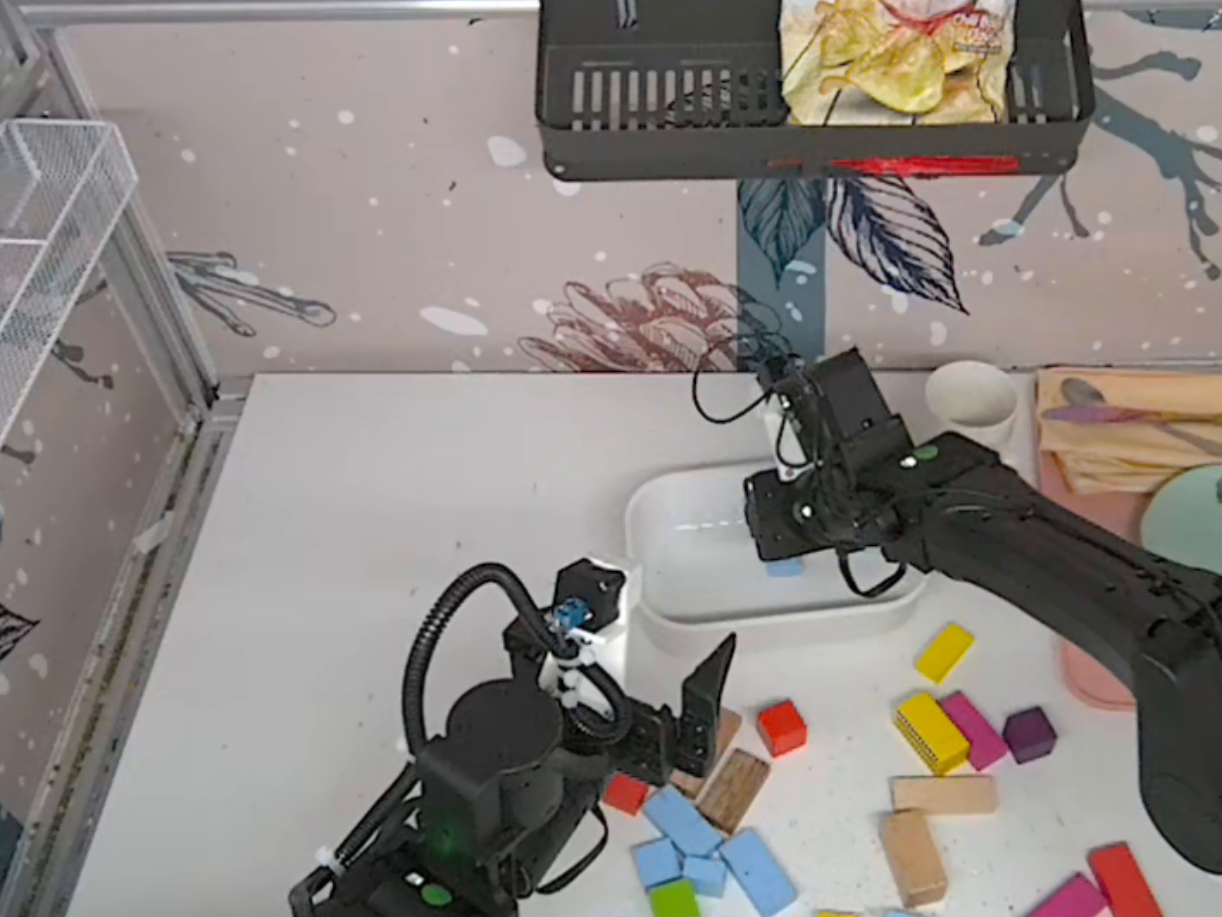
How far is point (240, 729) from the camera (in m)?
0.983
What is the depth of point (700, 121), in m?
1.066
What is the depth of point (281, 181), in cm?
108.6
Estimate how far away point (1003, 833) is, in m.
0.930
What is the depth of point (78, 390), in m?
1.086
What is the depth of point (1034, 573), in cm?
68.3
